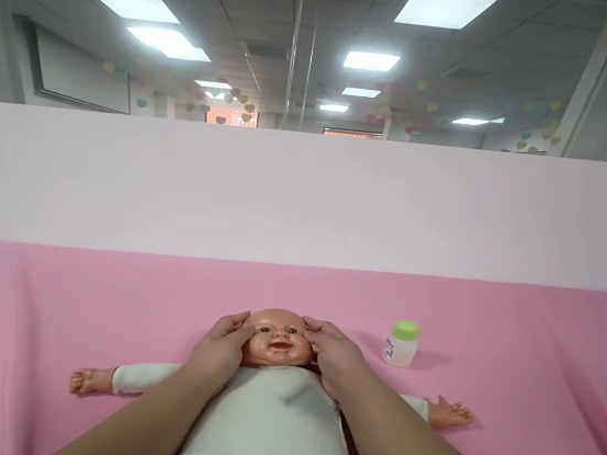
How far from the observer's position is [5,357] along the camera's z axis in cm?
47.1

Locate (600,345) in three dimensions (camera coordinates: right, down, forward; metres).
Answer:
(0.613, 0.327, 0.713)

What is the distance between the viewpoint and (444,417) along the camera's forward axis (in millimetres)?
409

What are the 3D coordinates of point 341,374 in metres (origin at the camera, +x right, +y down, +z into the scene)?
(0.044, 0.230, 0.390)

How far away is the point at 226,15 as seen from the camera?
2862 mm

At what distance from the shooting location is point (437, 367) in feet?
1.81

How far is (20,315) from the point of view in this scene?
0.59 metres

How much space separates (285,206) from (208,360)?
3.112 feet

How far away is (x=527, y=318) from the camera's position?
80.7 centimetres

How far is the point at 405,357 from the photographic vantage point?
0.54 meters

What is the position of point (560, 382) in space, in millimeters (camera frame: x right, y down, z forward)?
(413, 333, 546)

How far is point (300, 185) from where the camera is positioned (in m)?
1.27

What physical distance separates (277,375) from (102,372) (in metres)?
0.23

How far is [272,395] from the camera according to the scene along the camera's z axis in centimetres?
36.4
